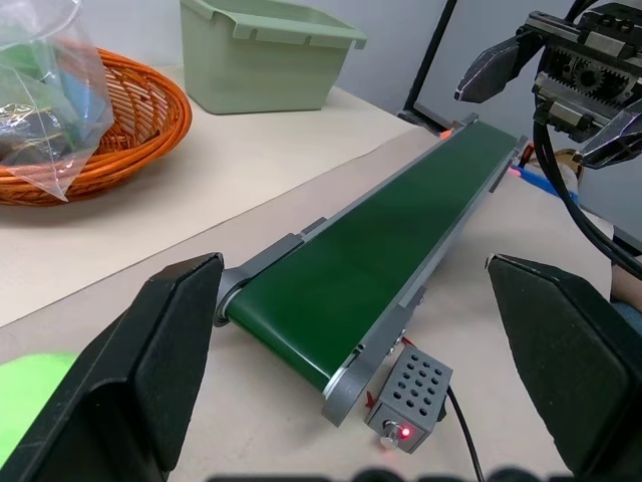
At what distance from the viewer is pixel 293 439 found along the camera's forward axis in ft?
0.798

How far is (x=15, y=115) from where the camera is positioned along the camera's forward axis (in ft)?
0.910

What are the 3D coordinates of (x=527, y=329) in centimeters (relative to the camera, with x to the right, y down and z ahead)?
(4.5, 1.9, 8.5)

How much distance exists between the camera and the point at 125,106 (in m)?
0.450

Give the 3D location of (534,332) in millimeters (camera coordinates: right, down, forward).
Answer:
(45, 19, 82)

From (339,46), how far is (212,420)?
592mm

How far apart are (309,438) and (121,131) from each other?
0.377m

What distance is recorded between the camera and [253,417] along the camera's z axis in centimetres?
24.8

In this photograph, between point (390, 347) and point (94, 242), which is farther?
point (94, 242)

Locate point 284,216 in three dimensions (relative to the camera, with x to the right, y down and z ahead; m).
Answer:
(-0.039, -0.028, 0.428)

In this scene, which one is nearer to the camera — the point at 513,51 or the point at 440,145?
the point at 513,51

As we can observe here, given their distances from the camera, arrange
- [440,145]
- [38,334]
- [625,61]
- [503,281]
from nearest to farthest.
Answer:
[503,281] < [625,61] < [38,334] < [440,145]

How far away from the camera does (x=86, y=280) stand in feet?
0.967

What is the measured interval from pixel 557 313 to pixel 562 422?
2.0 cm

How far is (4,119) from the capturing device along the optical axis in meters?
0.274

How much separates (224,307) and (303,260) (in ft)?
0.225

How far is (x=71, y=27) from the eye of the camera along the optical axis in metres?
0.324

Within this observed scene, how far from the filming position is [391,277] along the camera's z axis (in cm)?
29.0

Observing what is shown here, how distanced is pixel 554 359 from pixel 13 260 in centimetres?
35.0

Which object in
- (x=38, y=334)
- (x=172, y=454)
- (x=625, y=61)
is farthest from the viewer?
(x=38, y=334)

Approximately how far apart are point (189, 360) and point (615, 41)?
239mm

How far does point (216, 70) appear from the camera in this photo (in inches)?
21.09

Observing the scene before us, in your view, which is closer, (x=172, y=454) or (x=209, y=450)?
(x=172, y=454)
